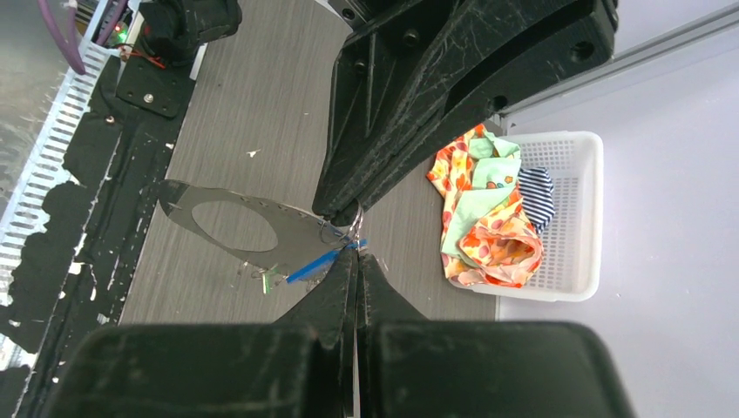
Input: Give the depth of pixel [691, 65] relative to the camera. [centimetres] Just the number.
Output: 69.8
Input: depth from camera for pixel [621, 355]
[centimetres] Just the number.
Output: 65.4
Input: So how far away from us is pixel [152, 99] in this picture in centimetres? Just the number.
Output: 47.4
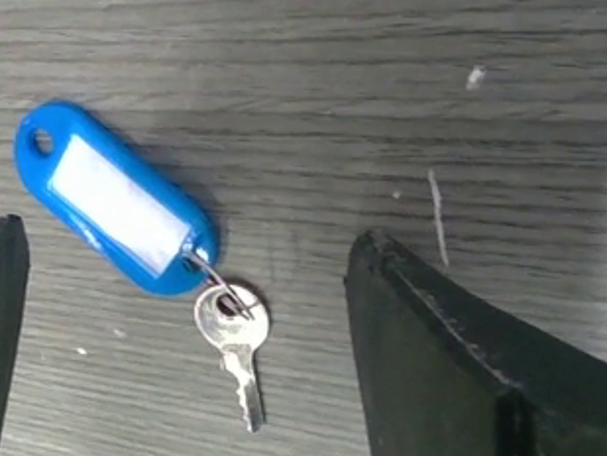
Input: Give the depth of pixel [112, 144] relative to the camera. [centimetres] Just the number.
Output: 16.0
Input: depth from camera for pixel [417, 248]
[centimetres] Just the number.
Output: 15.1
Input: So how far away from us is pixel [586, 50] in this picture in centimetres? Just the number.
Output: 13.1
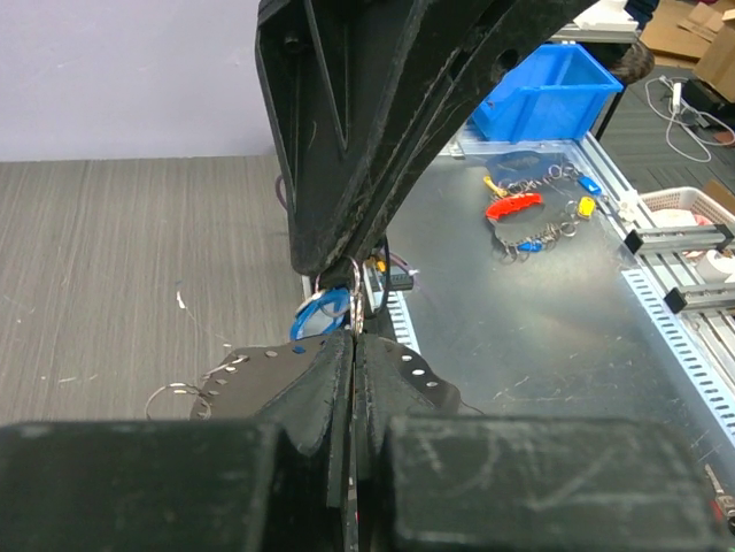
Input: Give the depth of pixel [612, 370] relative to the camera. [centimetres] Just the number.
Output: 61.8
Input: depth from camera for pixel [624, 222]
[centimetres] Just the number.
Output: 80.1
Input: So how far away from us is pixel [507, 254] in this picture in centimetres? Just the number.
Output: 72.5
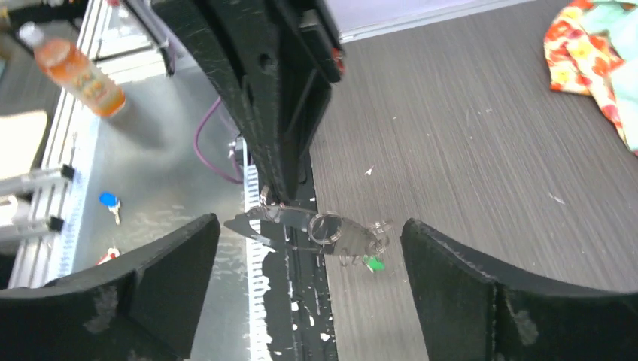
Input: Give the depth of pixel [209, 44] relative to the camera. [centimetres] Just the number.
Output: 15.4
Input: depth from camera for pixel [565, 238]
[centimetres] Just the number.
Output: 47.5
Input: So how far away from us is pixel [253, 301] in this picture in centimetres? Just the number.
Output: 51.2
